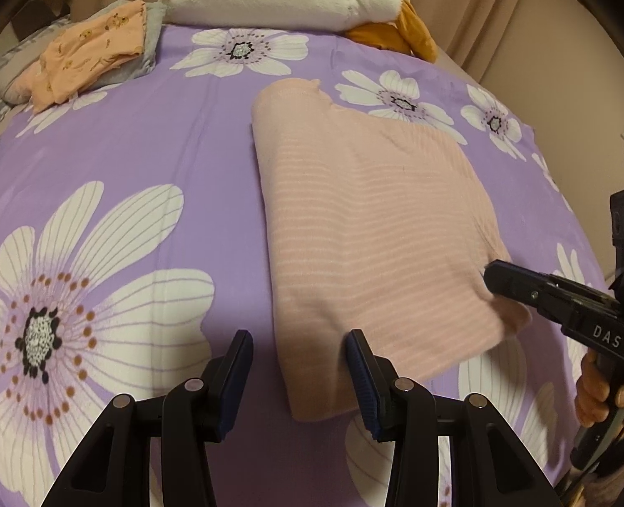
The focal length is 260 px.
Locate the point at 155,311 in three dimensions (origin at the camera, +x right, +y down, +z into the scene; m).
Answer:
(-0.081, 0.029, 0.112)

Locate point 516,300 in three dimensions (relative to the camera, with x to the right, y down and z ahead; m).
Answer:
(0.127, 0.026, 0.119)

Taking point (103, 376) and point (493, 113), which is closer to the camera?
point (103, 376)

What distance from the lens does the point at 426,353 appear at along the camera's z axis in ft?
0.384

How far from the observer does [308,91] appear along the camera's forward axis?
0.594ft

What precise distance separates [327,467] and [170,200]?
18.3 centimetres

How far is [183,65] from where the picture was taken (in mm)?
312

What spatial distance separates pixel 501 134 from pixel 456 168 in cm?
50.3

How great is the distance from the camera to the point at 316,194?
0.134 meters

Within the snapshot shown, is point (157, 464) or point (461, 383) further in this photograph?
point (461, 383)

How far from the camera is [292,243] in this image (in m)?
0.119

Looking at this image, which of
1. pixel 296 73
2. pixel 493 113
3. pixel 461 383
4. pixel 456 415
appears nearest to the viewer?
pixel 456 415

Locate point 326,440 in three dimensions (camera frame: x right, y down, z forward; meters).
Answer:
(0.008, 0.087, 0.096)

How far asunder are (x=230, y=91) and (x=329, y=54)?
0.775 ft

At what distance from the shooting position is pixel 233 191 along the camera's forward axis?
16.8 cm

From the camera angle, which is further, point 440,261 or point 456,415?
point 440,261

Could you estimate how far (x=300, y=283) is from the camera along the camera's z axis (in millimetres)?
112

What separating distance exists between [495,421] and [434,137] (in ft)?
0.799

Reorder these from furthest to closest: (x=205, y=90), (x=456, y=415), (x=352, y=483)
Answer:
(x=205, y=90)
(x=352, y=483)
(x=456, y=415)

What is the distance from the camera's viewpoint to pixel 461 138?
13.62 inches

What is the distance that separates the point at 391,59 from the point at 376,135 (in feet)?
1.188

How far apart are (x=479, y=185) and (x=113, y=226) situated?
0.976ft

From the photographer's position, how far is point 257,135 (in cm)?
16.8
